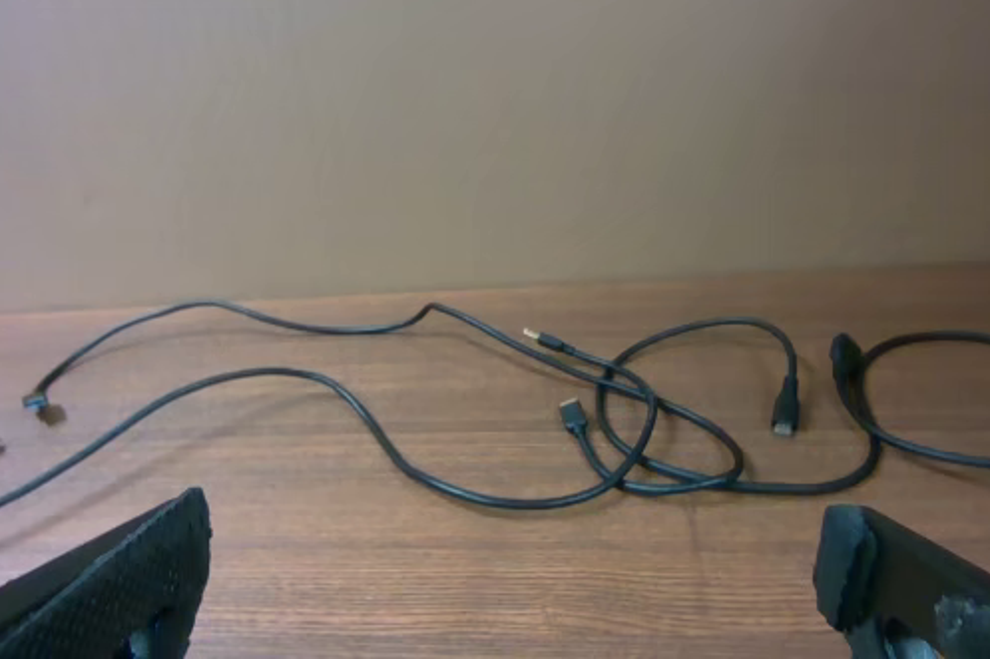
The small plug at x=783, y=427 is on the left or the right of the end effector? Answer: right
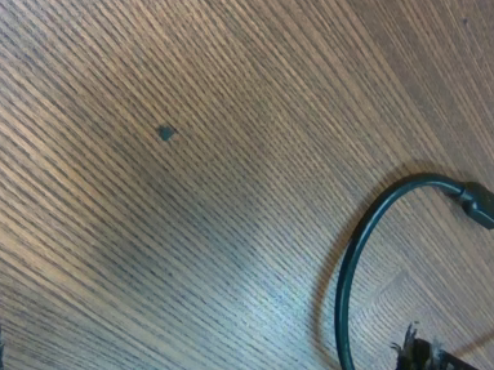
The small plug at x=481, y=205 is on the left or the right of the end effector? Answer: right
